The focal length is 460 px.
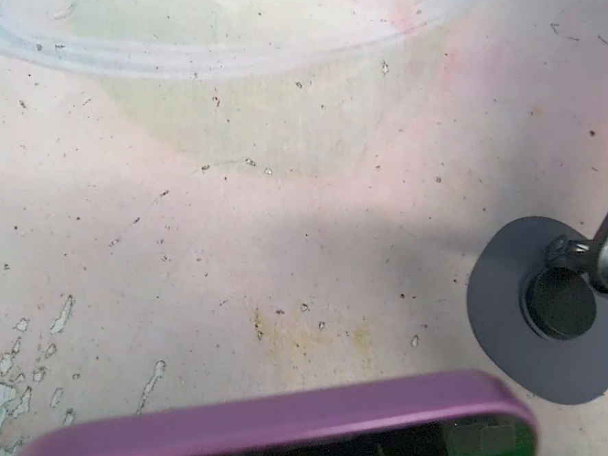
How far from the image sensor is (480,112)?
26.6 cm

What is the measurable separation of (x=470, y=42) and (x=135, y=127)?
18.6 centimetres

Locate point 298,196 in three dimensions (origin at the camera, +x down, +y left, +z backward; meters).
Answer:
(-0.012, 0.004, -0.227)

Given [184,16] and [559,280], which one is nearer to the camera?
[559,280]

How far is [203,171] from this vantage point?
22.3cm

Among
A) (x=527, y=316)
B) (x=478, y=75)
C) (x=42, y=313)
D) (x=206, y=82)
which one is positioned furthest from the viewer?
(x=478, y=75)

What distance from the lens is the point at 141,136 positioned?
0.224 metres

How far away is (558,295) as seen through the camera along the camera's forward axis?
0.225 metres

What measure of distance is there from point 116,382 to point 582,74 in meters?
0.290

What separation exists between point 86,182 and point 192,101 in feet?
0.207

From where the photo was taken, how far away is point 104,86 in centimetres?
23.1

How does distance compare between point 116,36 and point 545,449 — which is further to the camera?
point 116,36

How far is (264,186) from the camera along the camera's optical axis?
0.226m

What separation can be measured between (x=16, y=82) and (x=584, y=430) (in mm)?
303

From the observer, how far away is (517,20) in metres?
0.295

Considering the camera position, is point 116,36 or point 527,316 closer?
point 527,316

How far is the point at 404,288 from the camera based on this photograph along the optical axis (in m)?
0.218

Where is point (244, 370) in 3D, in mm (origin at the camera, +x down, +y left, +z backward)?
(58, 26, -189)

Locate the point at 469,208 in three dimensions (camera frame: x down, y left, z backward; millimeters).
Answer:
(-6, -82, -241)

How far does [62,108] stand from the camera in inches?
8.78

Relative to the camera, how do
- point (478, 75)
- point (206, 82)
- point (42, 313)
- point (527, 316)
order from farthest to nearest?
point (478, 75) → point (206, 82) → point (527, 316) → point (42, 313)

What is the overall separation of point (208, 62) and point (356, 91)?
0.076 m

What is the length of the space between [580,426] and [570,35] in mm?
206
